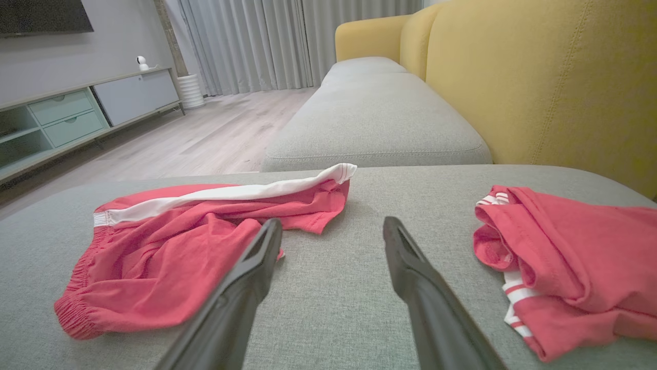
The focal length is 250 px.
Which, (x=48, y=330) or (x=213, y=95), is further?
(x=213, y=95)

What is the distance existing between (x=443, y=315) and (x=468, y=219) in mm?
242

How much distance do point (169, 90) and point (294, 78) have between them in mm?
1567

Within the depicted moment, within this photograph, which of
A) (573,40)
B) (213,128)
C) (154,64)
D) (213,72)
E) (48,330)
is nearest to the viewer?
(48,330)

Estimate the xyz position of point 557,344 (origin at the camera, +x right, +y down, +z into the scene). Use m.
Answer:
(0.140, 0.085, 0.148)

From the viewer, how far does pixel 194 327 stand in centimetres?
6.2

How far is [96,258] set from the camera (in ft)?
0.72

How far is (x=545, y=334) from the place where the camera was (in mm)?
154

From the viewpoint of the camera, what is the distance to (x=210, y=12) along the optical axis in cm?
311.9

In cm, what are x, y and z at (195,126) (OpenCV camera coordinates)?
(-122.8, -72.8, 230.9)

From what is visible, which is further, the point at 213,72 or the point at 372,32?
the point at 213,72

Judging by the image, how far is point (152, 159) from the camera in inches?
66.99

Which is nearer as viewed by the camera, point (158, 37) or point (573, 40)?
point (573, 40)

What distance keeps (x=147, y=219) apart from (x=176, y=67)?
137.95 inches

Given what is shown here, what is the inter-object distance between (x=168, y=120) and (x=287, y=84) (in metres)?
1.59

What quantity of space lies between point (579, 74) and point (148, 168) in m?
1.91

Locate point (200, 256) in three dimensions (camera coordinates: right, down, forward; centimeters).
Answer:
(-11.2, 4.4, 22.0)

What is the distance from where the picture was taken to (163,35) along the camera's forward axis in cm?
280.3

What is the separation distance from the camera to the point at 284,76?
11.269 feet

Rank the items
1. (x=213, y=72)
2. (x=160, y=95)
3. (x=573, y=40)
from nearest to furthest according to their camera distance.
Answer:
(x=573, y=40)
(x=160, y=95)
(x=213, y=72)

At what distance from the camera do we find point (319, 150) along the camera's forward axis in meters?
0.59

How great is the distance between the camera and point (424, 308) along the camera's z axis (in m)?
0.07

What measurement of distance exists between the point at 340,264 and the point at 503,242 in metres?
0.14
